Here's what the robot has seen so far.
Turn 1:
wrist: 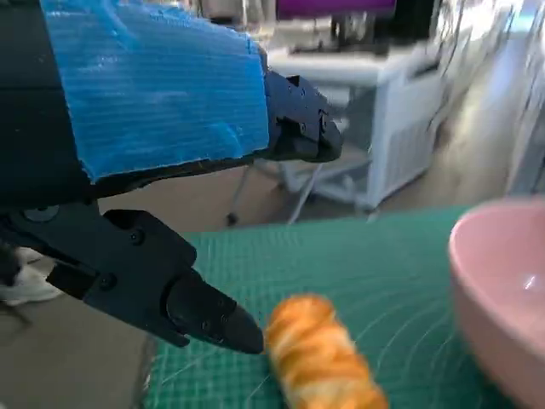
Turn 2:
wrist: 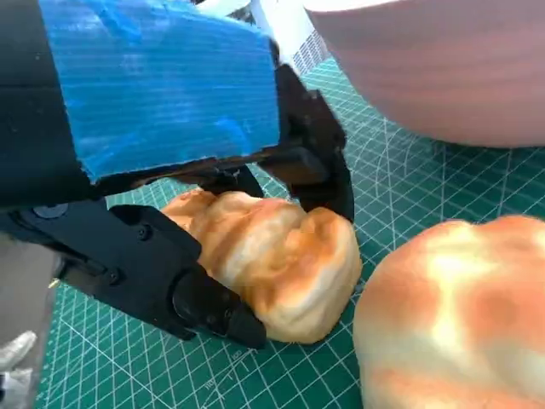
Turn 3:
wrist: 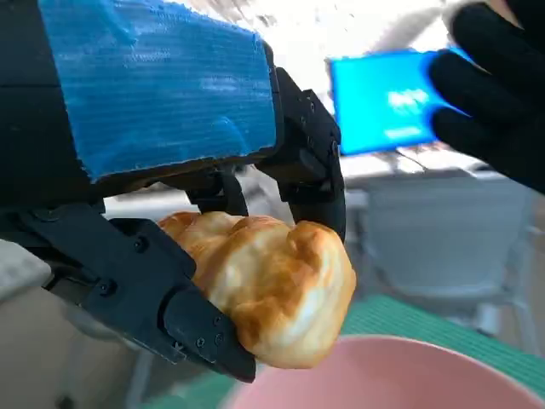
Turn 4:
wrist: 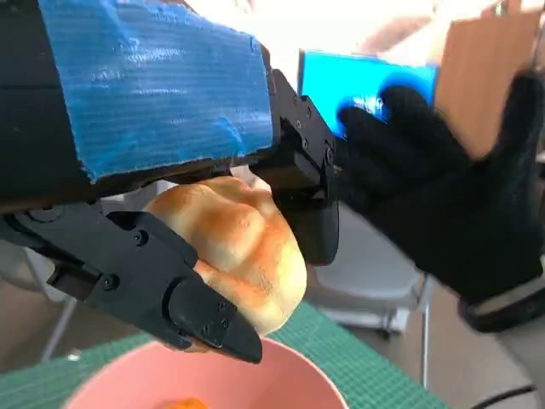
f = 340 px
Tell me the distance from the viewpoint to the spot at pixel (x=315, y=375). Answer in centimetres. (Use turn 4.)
Looks like 27.5 centimeters.

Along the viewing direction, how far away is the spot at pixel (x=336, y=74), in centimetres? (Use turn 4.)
Roughly 120.2 centimeters.

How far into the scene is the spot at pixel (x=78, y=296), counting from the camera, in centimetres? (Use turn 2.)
23.7 centimeters, roughly.

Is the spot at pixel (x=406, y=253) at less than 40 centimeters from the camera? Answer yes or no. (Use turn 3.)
no

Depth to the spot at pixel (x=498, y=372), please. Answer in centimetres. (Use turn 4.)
That's 146.5 centimeters.

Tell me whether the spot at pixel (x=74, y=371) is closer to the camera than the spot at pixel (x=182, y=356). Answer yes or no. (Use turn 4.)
no

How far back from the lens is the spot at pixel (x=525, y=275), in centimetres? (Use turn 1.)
29.5 centimeters, roughly.

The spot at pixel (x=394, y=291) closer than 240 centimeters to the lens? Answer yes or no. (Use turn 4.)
yes

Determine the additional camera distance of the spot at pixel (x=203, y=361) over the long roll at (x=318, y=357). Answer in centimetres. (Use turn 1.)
It's 5.1 centimeters farther away.

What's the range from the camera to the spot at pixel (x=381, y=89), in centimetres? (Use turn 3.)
The camera is 119.3 centimeters from the spot at pixel (x=381, y=89).

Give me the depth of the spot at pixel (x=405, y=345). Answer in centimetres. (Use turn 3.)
The spot at pixel (x=405, y=345) sits about 25.9 centimeters away.

